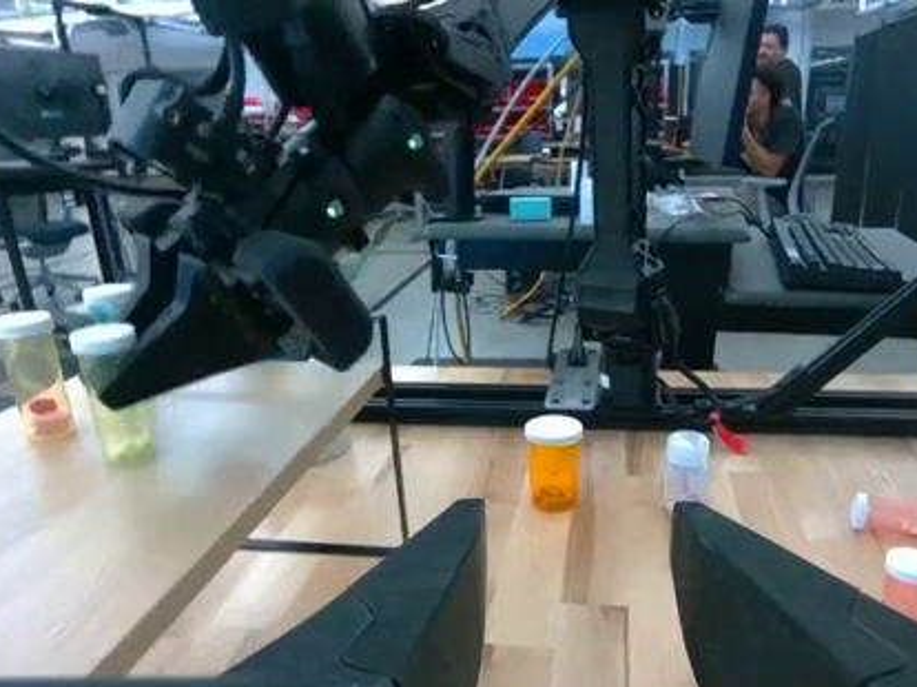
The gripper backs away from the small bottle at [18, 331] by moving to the right.
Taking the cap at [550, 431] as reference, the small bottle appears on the left side in the photo.
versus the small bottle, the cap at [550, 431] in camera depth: farther
